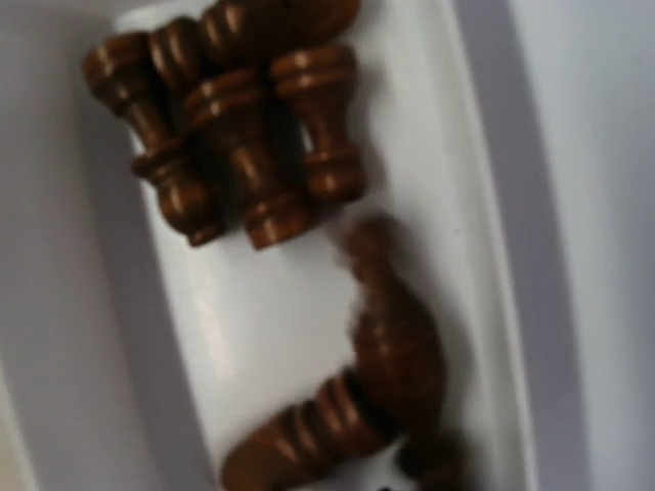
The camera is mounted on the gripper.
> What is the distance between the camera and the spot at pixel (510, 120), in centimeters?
Roughly 9.4 centimeters
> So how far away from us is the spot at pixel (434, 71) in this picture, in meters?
Roughly 0.095 meters
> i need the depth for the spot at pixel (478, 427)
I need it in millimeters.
Roughly 101 millimeters
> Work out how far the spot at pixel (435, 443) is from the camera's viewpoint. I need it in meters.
Roughly 0.097 meters
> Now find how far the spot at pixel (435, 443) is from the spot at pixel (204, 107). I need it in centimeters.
Roughly 7.7 centimeters
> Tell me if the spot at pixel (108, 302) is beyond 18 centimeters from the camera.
No
